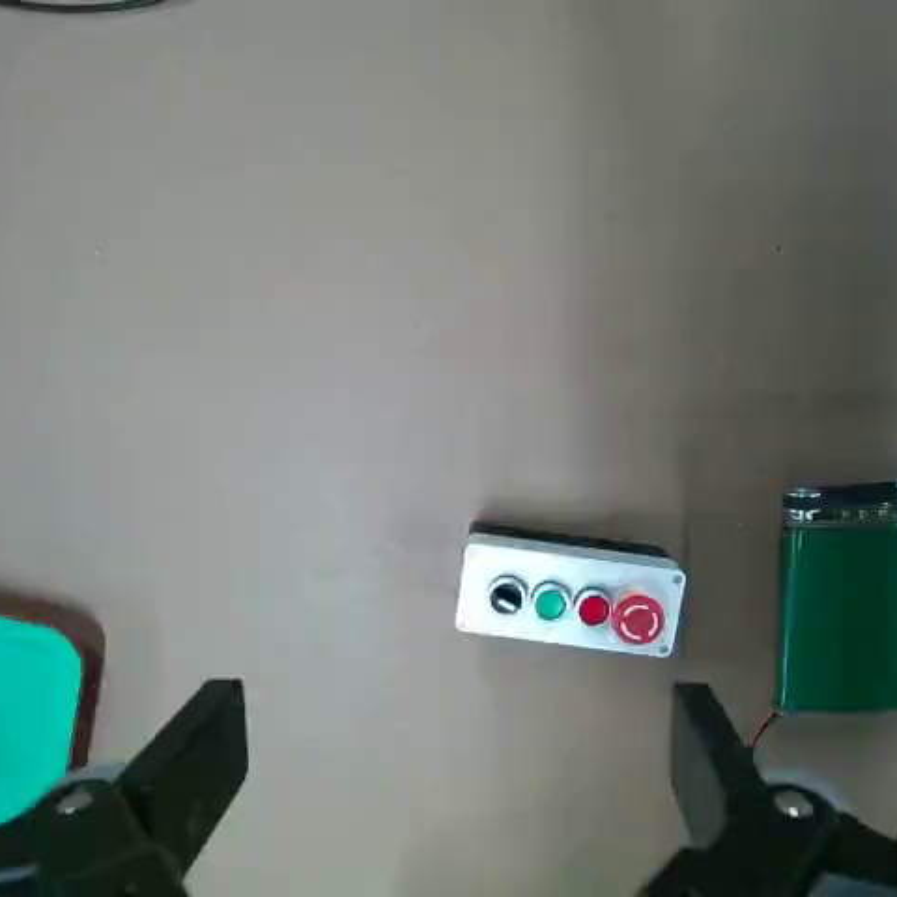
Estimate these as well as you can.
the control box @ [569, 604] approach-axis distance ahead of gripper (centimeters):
38.3
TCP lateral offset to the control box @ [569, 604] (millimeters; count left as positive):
-52
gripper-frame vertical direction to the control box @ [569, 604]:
down
